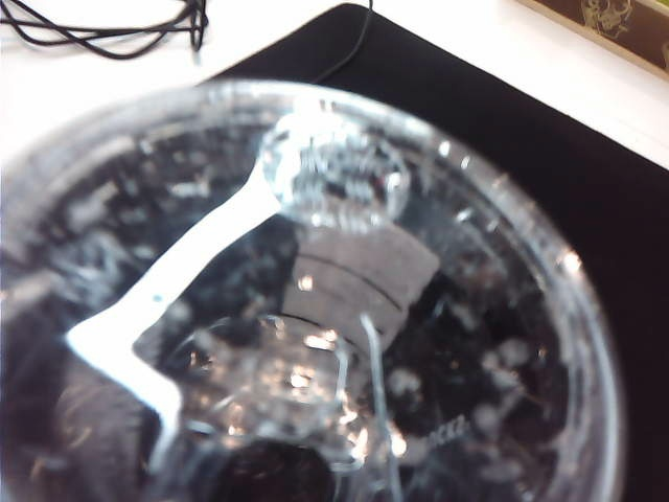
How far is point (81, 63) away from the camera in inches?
9.81

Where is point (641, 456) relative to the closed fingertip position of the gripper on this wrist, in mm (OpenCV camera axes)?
(122, 39, 85)

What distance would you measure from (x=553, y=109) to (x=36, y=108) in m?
0.30

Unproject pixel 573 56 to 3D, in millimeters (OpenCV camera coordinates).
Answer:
(184, -156, 381)

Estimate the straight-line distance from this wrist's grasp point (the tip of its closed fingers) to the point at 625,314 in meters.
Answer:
0.19

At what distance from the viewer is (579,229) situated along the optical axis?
25.0 centimetres

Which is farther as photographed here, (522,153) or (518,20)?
(518,20)

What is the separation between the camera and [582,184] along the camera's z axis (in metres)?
0.28

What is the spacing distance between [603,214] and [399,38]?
178 mm

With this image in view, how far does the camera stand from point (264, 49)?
28.7cm

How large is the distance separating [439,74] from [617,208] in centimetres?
13.6

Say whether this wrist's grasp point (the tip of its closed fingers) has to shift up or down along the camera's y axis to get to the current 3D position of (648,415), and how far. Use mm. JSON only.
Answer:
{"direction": "down", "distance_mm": 28}

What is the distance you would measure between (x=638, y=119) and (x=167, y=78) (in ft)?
1.04

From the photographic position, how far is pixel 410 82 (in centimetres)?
29.9

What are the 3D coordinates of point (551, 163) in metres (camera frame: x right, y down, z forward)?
(0.122, -0.052, 0.280)

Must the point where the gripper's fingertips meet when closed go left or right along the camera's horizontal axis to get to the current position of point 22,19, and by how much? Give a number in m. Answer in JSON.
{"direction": "left", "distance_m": 0.167}

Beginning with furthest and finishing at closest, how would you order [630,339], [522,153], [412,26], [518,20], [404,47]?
[518,20] > [412,26] > [404,47] > [522,153] > [630,339]

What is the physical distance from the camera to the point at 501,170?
0.870 ft

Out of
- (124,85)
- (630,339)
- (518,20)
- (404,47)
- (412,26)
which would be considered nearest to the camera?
(630,339)

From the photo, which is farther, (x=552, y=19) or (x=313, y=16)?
(x=552, y=19)

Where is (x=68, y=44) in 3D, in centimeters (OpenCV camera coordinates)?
(-14.8, -11.2, 25.6)

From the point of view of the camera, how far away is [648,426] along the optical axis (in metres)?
0.19

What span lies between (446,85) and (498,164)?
0.239 feet

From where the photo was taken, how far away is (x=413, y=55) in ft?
1.05

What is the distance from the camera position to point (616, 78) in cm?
37.3

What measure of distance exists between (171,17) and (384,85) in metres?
0.14

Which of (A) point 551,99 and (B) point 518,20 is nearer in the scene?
(A) point 551,99
